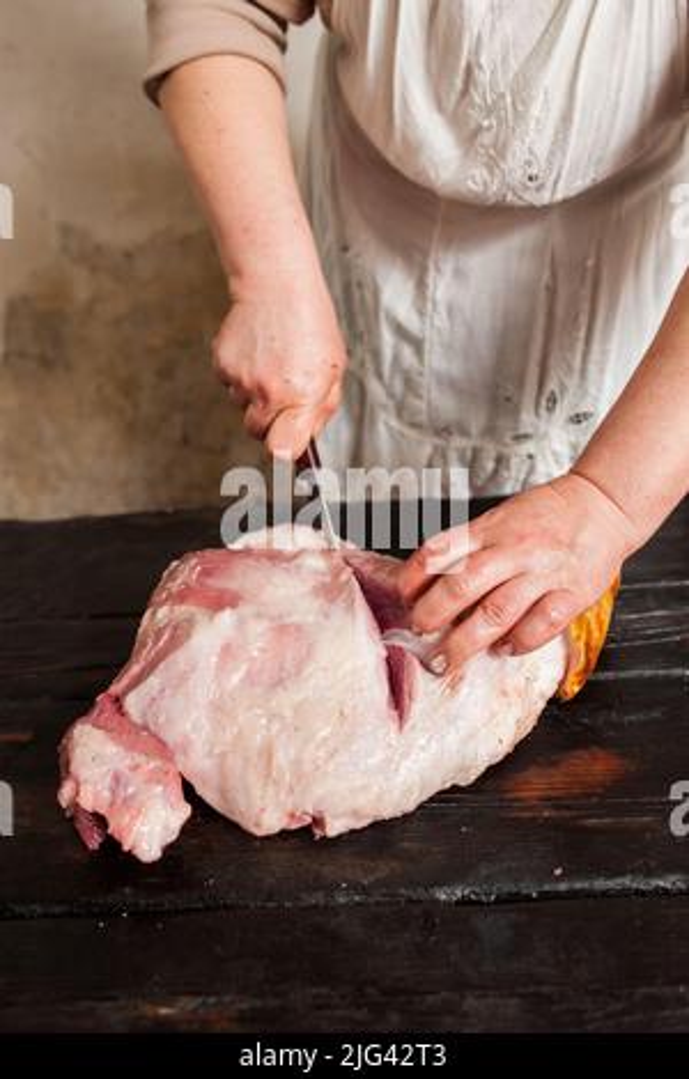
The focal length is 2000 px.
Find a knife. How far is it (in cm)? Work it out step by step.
Pixel: (320, 497)
Edges: (311, 439), (334, 549)
Span in the image = sqrt((334 - 311)^2 + (549 - 439)^2) = 112 px
Real span ≈ 7.7 cm
Depth = focal length * real span / span in the image = 2000 * 7.7 / 112 = 137.5 cm
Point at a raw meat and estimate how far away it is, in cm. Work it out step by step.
Pixel: (285, 701)
Edges: (65, 738), (566, 664)
Span in the image = sqrt((566 - 65)^2 + (738 - 664)^2) = 506 px
Real span ≈ 32.3 cm
Depth = focal length * real span / span in the image = 2000 * 32.3 / 506 = 127.7 cm
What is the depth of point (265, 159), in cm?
141.3
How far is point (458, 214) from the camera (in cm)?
152.4
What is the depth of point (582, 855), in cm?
123.5
